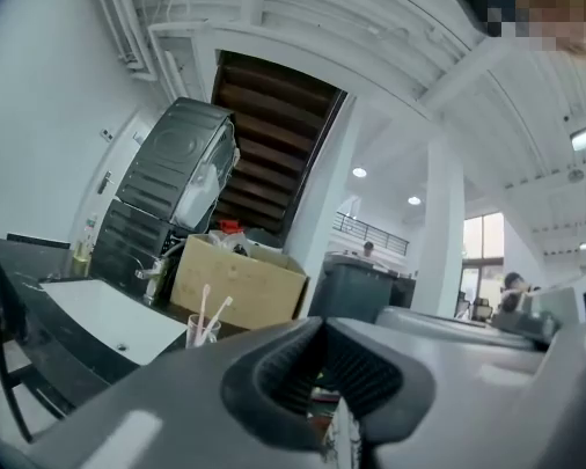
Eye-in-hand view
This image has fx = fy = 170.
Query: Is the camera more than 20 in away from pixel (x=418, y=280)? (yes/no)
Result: Yes.
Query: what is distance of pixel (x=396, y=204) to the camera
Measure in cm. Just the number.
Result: 239.7
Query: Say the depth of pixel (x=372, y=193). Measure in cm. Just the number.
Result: 240.3
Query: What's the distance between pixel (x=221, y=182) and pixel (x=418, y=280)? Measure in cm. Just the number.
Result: 175.4
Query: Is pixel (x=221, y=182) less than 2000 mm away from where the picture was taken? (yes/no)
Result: Yes.
